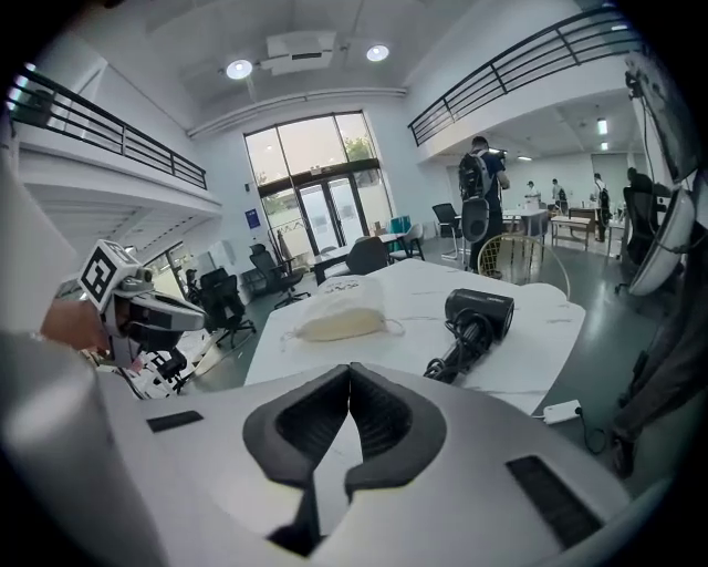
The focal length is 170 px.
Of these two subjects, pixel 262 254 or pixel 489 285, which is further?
pixel 262 254

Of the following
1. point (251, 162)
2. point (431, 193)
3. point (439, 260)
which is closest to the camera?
point (439, 260)

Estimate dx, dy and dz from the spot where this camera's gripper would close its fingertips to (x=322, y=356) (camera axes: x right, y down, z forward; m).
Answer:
(-0.059, 0.117, 0.248)

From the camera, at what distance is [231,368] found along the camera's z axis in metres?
1.517

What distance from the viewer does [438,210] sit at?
2.806m

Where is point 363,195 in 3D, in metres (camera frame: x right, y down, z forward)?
(0.339, -2.487, 4.590)

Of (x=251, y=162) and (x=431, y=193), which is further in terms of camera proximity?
(x=431, y=193)

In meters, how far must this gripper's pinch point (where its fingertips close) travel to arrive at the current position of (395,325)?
0.300

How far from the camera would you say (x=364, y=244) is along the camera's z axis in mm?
1596

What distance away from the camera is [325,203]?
4378mm

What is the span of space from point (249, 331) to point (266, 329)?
2.170 m

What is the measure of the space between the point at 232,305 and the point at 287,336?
1953 millimetres

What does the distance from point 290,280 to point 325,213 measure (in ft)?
8.716

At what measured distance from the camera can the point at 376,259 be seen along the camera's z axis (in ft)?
5.601

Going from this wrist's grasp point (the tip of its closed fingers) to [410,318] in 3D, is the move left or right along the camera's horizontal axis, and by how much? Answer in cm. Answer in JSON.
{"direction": "right", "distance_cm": 14.9}

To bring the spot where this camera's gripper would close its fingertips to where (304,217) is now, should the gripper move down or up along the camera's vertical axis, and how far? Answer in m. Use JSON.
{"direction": "up", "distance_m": 1.751}

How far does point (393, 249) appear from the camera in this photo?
8.189 ft

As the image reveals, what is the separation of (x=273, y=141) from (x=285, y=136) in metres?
0.361

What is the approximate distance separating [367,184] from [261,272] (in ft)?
12.906

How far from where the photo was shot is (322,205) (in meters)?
4.367

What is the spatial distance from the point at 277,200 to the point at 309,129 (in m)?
2.357

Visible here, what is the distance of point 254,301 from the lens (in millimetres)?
3653

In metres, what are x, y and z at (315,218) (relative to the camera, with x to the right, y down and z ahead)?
(-0.989, -1.698, 4.400)

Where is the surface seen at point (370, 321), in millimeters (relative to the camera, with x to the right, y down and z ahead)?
(41, 94, 374)

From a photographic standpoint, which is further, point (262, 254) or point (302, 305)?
point (262, 254)

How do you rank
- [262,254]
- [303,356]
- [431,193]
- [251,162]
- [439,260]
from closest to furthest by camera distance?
[303,356] → [262,254] → [439,260] → [251,162] → [431,193]

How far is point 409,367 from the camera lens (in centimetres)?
25.9
